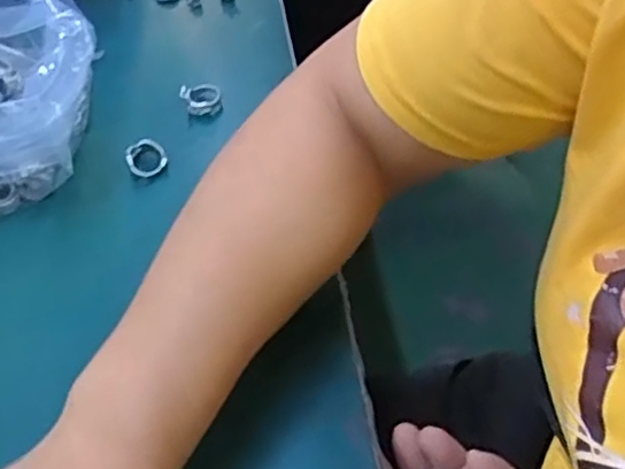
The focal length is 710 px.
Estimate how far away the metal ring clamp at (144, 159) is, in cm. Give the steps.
Edge pixels: (124, 159), (168, 159)
Real size ≈ 2.9 cm
Size in pixels = 168 - 124 = 44 px
Depth = focal length · real size / size in pixels = 710 · 2.9 / 44 = 46.8 cm
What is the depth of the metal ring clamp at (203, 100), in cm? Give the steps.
Edge pixels: (179, 96), (221, 96)
Real size ≈ 3.1 cm
Size in pixels = 221 - 179 = 42 px
Depth = focal length · real size / size in pixels = 710 · 3.1 / 42 = 52.4 cm
